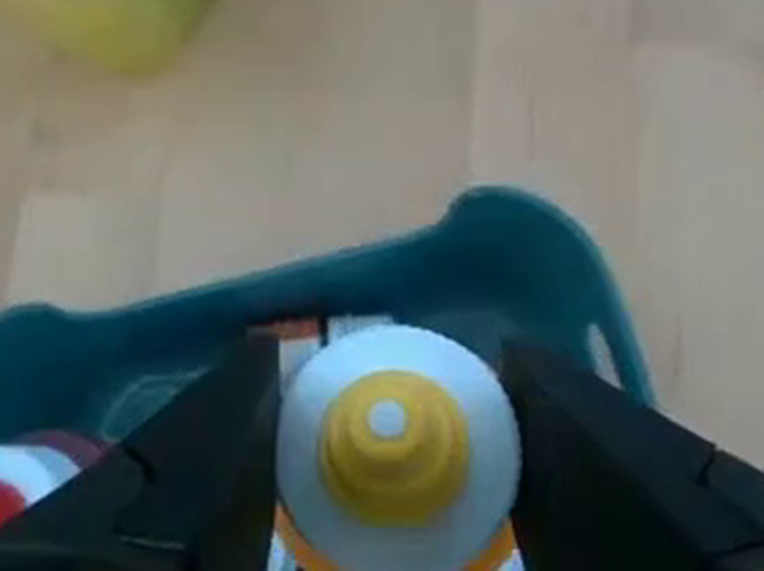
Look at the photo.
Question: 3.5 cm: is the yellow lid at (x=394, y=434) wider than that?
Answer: No

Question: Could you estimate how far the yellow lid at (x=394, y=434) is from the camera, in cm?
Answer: Around 8.6 cm.

